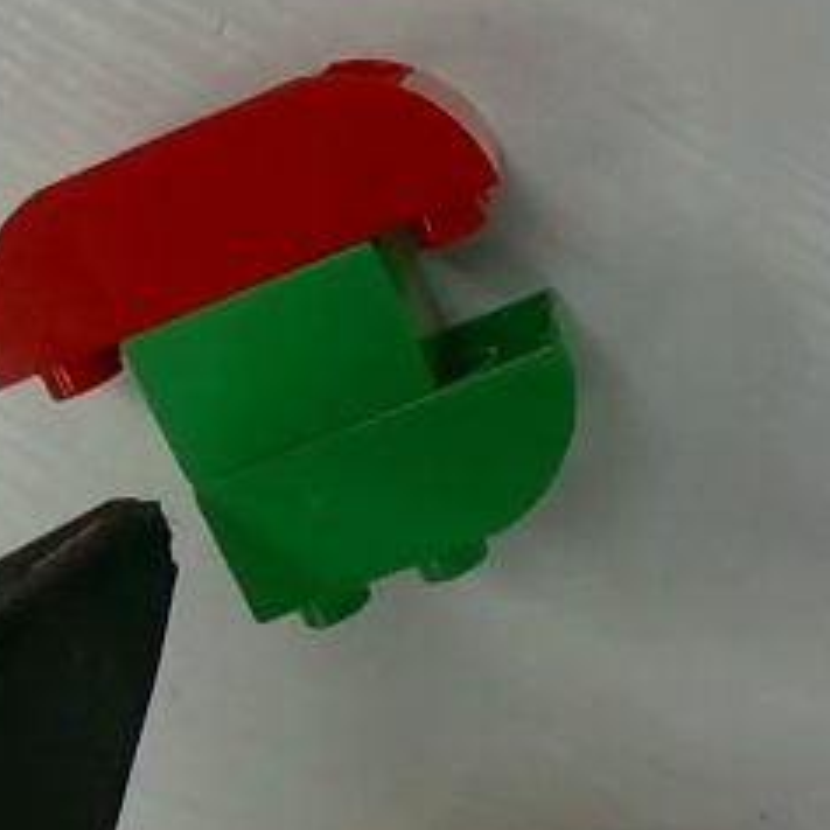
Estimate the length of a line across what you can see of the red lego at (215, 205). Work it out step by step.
Real size ≈ 1.9 cm
Opposite edges: (184, 127), (248, 286)
Apparent size = √((248 − 184)² + (286 − 127)²) = 171 px
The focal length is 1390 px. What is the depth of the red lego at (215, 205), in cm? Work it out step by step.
Depth = focal length × real size / apparent size = 1390 × 1.9 / 171 = 15.4 cm
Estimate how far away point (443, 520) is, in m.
0.16
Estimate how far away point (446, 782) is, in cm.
20.5
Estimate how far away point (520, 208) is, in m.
0.18
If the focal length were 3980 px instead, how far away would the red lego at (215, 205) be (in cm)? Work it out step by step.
Depth = focal length × real size / apparent size = 3980 × 1.9 / 171 = 44.2 cm
